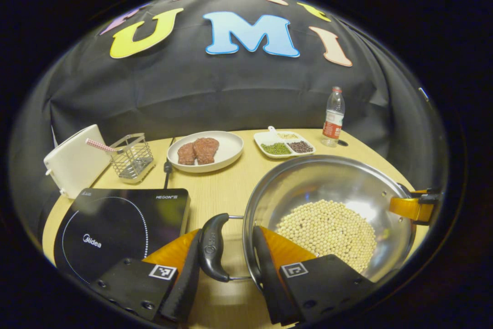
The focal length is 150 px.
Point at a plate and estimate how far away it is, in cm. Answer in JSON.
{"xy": [228, 152], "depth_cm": 40.2}
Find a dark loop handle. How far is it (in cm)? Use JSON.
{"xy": [210, 247], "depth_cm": 10.1}
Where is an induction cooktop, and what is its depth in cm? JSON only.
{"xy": [121, 223], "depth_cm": 14.8}
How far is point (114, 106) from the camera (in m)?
0.419
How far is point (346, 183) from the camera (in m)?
0.192
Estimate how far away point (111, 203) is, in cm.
18.1
